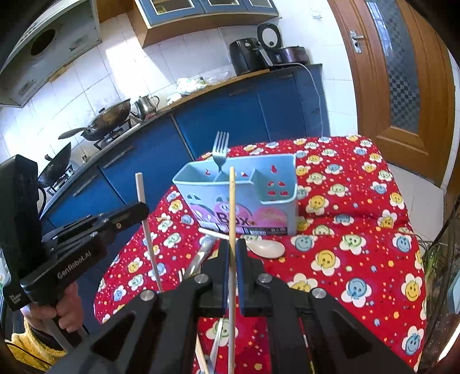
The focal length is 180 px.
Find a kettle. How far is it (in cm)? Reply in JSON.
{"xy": [146, 107], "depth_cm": 89.6}
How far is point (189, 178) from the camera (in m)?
0.32
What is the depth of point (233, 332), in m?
0.10
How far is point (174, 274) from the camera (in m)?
0.27
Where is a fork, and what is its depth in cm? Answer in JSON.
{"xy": [221, 143], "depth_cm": 27.6}
